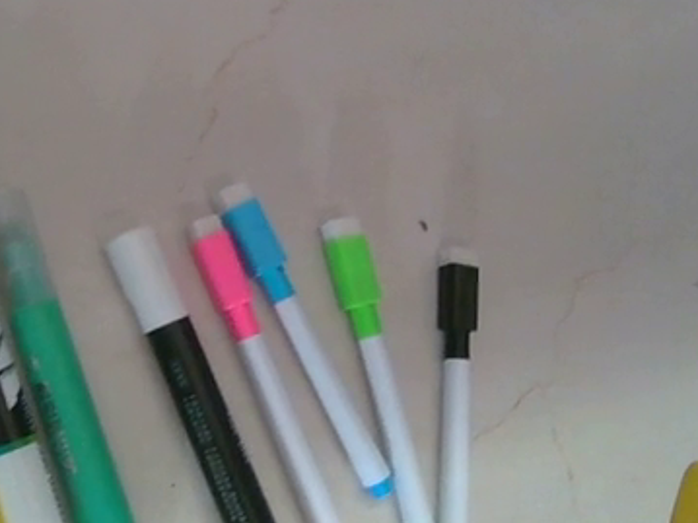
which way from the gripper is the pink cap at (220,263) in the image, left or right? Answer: left
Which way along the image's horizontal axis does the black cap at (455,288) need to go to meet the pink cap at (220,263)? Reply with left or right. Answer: left
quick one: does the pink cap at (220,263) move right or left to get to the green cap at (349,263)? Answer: right
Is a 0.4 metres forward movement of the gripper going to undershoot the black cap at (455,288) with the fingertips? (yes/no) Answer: no
